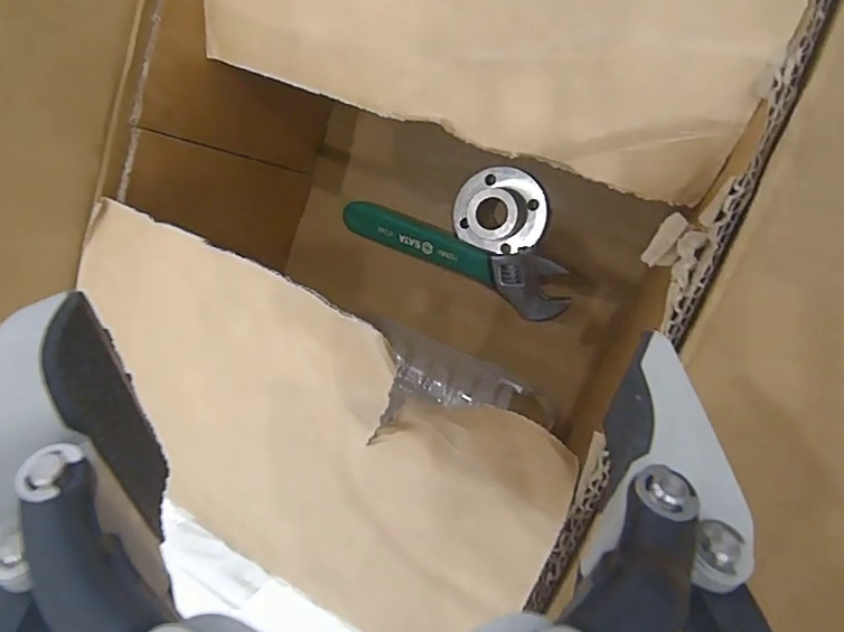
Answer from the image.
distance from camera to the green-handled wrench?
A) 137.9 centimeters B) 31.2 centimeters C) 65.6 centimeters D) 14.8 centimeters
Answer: B
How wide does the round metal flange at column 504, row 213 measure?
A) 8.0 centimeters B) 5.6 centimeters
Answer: B
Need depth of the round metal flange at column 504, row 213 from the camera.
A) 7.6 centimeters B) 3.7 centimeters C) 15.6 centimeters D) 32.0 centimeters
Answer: D
